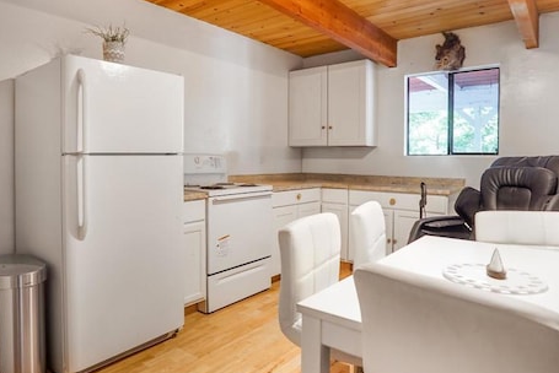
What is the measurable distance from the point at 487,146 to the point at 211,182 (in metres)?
2.56

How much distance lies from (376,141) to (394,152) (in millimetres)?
232

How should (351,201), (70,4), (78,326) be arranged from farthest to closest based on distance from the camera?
1. (351,201)
2. (70,4)
3. (78,326)

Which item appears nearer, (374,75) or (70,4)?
(70,4)

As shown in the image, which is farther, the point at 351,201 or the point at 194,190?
the point at 351,201

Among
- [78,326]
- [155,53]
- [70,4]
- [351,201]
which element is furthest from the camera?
[351,201]

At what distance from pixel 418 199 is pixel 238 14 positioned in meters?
2.19

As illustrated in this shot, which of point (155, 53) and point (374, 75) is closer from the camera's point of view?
point (155, 53)

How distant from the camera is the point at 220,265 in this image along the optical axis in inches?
122

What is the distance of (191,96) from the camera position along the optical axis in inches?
145

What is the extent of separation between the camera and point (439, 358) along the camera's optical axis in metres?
0.81

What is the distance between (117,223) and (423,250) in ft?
4.98

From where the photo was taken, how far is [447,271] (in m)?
1.48

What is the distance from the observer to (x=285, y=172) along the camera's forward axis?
492 centimetres

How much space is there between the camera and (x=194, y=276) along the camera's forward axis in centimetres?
293

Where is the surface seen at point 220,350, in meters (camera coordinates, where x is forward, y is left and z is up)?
(2.47, 0.35, -0.97)

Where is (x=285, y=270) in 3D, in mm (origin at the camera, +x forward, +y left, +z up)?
(1533, -19, -303)

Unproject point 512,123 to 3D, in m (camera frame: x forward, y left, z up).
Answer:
(3.96, -2.03, 0.55)

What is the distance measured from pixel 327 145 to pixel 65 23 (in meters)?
2.80

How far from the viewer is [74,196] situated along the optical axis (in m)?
2.04

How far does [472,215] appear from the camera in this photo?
3.17 metres

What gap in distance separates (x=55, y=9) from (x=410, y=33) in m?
3.13

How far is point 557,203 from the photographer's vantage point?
2.84 meters
